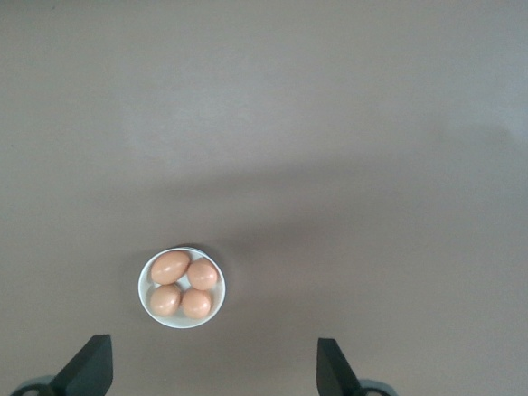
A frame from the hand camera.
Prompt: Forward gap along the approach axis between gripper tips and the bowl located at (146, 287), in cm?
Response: approximately 33.2cm

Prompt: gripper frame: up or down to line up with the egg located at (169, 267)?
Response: down

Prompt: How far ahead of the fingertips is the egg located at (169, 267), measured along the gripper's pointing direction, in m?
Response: approximately 0.320m

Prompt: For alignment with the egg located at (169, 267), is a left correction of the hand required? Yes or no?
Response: yes

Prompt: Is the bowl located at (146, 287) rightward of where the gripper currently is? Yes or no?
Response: no

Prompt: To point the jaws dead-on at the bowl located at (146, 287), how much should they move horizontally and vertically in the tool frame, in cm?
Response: 12.1cm left, 7.7cm down

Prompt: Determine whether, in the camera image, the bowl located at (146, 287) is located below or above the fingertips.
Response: above

